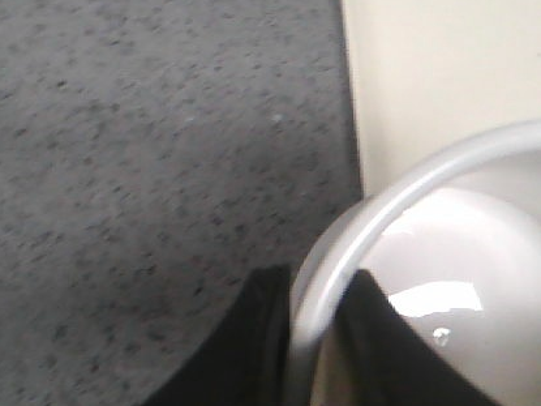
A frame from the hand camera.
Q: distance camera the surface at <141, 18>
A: From the lens, the surface at <141, 18> is about 11.3 inches away.
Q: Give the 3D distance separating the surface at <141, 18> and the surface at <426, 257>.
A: The 3D distance between the surface at <141, 18> and the surface at <426, 257> comes to 7.1 inches.
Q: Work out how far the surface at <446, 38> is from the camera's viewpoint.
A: Relative to the camera, the surface at <446, 38> sits at a depth of 11.8 inches.
